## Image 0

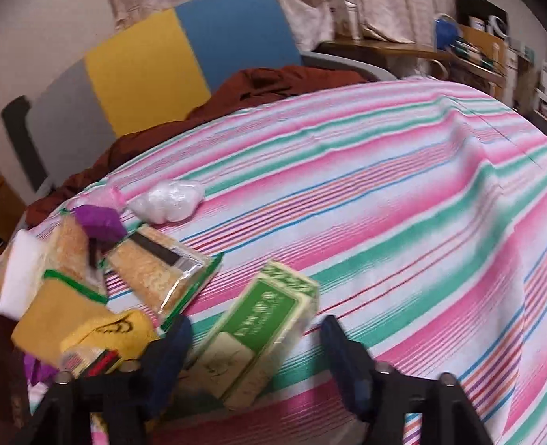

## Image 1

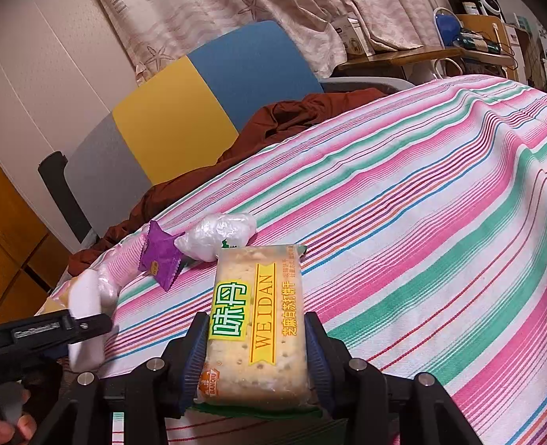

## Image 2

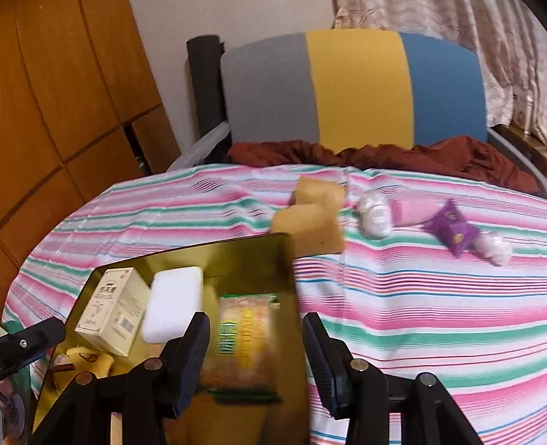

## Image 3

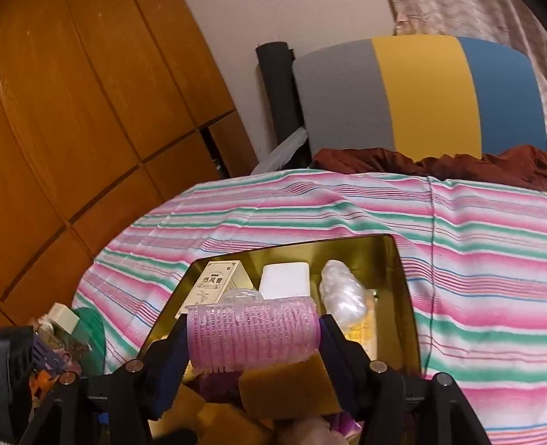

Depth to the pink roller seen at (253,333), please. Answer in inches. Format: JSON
{"answer_in": 4.0}
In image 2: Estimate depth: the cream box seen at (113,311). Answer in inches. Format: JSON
{"answer_in": 8.1}
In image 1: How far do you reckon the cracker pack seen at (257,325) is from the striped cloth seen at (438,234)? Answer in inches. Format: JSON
{"answer_in": 4.8}
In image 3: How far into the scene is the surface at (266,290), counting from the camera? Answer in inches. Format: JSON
{"answer_in": 10.2}
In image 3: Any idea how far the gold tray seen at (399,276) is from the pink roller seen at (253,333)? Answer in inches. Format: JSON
{"answer_in": 6.9}
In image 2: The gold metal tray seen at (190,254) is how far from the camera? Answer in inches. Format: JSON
{"answer_in": 10.3}
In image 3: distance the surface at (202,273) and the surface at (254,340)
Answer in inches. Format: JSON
{"answer_in": 10.0}
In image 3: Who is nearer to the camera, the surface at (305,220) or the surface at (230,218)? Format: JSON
{"answer": "surface at (305,220)"}
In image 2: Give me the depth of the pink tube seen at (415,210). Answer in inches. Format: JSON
{"answer_in": 11.0}
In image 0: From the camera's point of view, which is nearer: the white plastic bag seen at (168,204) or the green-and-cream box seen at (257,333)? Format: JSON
{"answer": "green-and-cream box"}
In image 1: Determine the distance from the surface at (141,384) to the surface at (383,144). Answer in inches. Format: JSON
{"answer_in": 11.2}
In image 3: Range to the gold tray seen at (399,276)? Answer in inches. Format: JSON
{"answer_in": 8.5}
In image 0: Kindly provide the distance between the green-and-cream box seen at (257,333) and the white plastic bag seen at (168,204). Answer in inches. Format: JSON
{"answer_in": 5.5}
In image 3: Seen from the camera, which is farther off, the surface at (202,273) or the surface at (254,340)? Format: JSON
{"answer": "surface at (202,273)"}
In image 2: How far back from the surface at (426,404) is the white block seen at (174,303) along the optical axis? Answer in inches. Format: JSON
{"answer_in": 6.6}
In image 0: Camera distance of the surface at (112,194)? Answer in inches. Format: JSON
{"answer_in": 8.9}
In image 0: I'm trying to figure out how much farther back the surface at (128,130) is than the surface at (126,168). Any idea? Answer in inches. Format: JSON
{"answer_in": 15.6}
